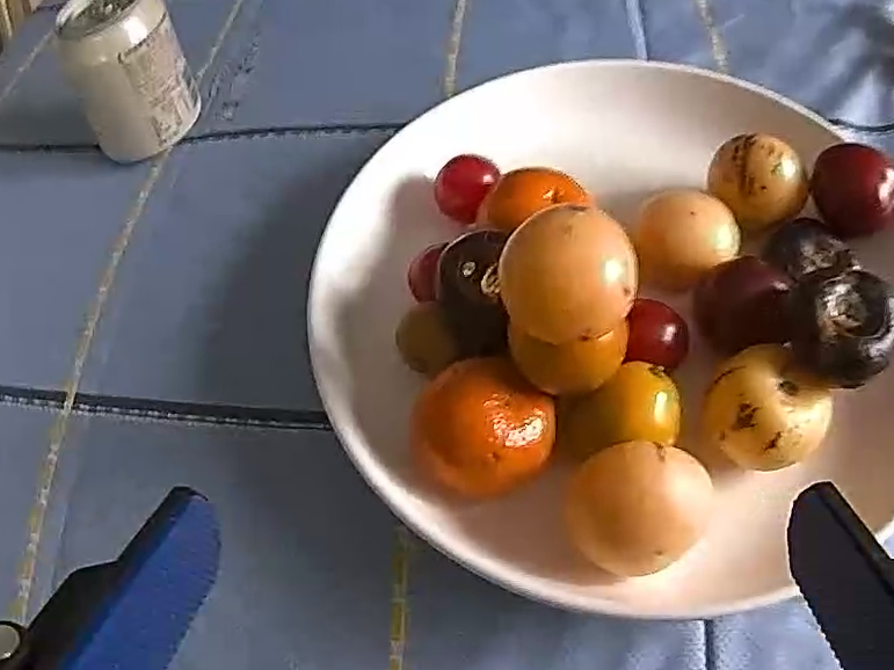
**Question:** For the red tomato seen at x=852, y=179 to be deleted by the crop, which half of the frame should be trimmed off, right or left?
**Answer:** Right

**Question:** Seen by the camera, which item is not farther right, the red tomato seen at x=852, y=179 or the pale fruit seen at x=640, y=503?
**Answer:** The pale fruit

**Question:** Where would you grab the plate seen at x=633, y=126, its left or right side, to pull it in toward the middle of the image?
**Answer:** Left

